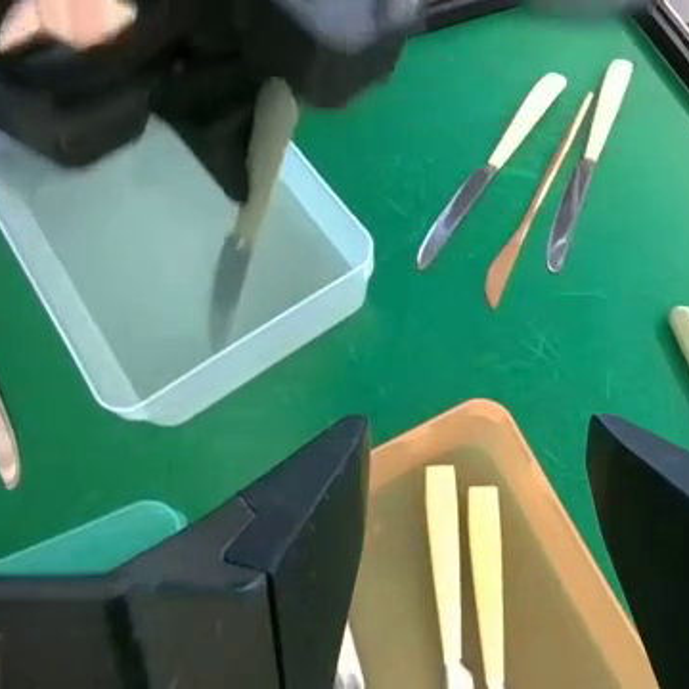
Query: do i go right to grab the beige tray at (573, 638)? Write 1 for yes and 0 for no.
Result: 1
Query: How much more forward travel do the fingers need to be level with the beige tray? Measure in inches.
Result: 7 inches
